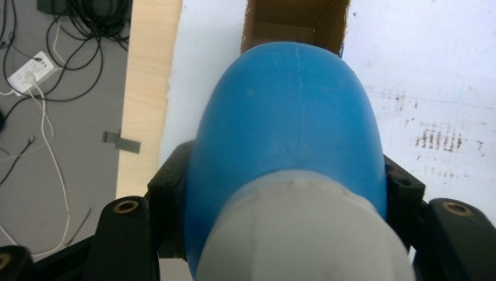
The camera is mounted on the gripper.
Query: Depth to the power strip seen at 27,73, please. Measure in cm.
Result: 112.7 cm
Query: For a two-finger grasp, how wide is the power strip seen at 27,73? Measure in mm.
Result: 99 mm
